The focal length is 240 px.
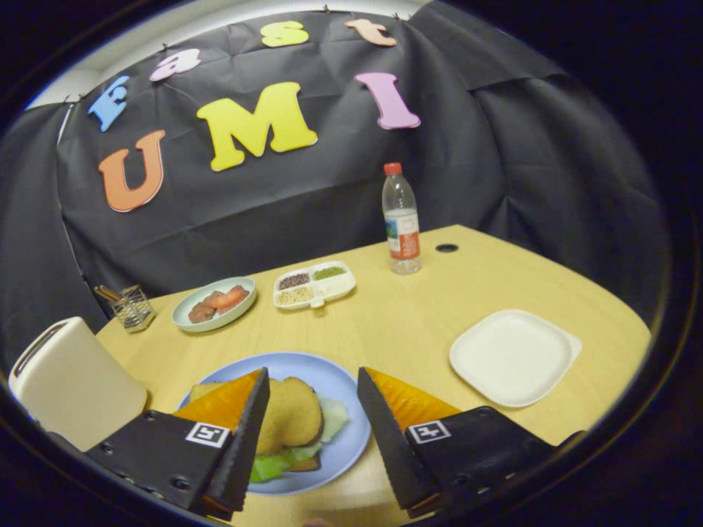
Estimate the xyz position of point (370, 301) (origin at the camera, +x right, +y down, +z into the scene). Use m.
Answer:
(0.034, 0.074, 0.392)

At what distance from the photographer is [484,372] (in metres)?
0.182

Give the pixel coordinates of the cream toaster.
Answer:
(75, 380)

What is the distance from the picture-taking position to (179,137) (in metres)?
0.523

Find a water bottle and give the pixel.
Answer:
(401,219)

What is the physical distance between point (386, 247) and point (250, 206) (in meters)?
0.436

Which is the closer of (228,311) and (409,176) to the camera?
(228,311)

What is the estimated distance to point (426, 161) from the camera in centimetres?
74.4

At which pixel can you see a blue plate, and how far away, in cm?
(342, 395), 18.8 cm

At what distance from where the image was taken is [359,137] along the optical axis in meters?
0.666

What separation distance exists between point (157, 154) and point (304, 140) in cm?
53.2

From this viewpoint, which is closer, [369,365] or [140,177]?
[369,365]

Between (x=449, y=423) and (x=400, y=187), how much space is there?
1.297 ft

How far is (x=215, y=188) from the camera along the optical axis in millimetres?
625

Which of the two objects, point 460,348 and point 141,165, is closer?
point 460,348

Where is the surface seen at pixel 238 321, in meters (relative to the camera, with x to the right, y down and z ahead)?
(-0.206, 0.124, 0.388)

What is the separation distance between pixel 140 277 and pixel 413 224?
36.04 inches

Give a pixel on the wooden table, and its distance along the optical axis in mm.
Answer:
(415, 322), 311 mm

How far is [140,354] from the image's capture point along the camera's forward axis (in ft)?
0.897

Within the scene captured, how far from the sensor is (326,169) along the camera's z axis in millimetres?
688

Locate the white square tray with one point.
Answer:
(514, 356)

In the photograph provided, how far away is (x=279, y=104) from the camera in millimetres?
577
